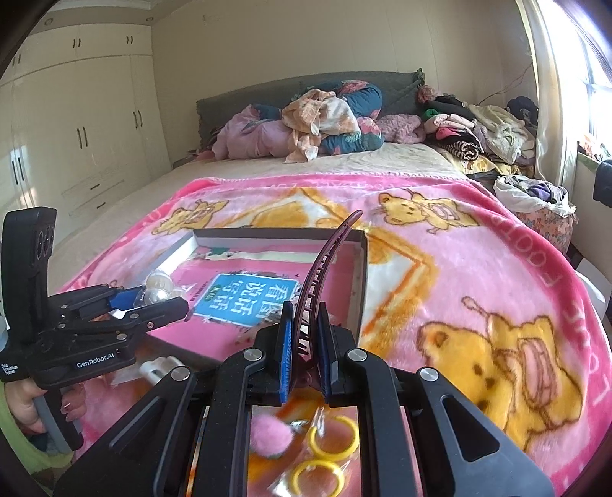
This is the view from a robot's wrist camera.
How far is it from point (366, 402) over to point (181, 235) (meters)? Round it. 0.51 metres.
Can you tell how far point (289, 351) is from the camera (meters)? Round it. 0.09 metres.
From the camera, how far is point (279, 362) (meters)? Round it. 0.08 metres.
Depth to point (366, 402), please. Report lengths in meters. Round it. 0.06 metres.
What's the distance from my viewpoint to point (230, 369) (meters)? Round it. 0.07 metres.
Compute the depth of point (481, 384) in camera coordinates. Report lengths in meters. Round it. 0.14 metres.
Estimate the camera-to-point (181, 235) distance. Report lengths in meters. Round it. 0.47 metres.
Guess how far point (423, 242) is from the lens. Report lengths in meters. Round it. 0.34 metres.
